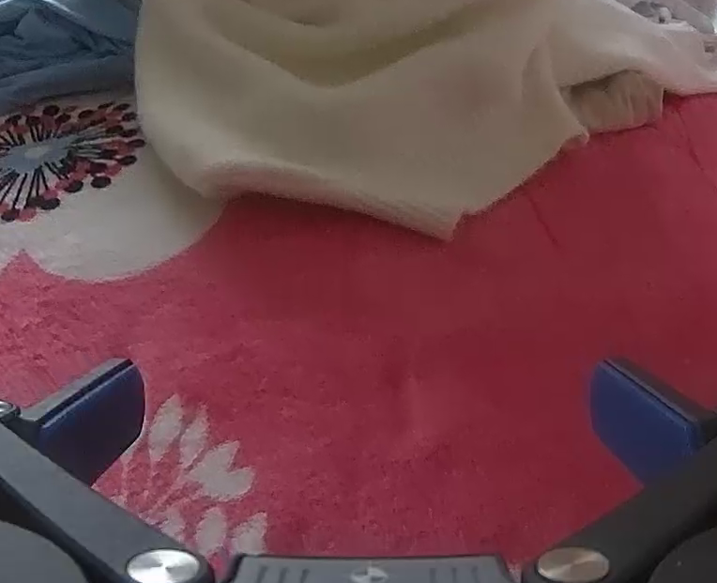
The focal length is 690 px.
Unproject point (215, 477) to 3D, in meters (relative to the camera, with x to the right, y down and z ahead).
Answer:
(-0.050, 0.066, 0.237)

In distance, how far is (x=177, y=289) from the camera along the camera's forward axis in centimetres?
30.0

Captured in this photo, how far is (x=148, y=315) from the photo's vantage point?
28.7cm

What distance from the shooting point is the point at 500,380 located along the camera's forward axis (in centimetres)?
27.9

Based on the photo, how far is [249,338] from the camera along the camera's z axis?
28.5 centimetres

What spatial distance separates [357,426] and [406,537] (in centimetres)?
4.8

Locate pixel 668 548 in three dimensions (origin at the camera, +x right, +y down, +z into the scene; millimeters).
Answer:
(32, 28, 65)

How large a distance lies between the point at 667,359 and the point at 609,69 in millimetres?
238

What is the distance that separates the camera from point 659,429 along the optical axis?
108mm

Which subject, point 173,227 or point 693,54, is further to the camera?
point 693,54

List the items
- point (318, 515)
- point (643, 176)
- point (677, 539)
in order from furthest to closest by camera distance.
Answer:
point (643, 176) → point (318, 515) → point (677, 539)

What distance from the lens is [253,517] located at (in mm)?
226

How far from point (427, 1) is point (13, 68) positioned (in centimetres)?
26.9

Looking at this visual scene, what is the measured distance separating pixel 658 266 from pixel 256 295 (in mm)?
202

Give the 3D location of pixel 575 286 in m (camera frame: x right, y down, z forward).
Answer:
(0.103, -0.001, 0.324)

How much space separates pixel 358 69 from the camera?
35.3 cm

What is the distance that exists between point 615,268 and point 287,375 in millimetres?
173

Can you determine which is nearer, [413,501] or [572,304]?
[413,501]

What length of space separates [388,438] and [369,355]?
41mm

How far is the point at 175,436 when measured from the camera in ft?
0.809

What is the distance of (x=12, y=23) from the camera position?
0.398 m

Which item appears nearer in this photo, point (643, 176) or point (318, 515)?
point (318, 515)

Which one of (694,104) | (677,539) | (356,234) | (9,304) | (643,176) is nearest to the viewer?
(677,539)
